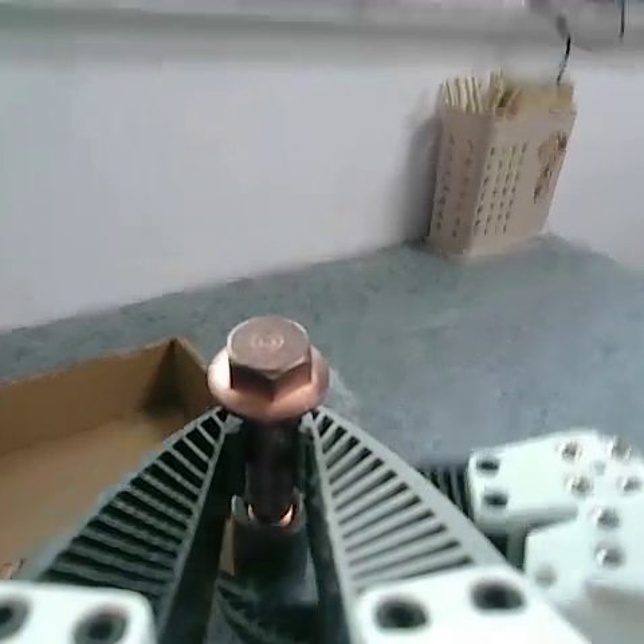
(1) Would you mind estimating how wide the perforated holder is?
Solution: ~13.7cm
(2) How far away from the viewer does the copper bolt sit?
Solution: ~9.5cm
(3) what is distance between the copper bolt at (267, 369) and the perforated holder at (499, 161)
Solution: ~58.8cm
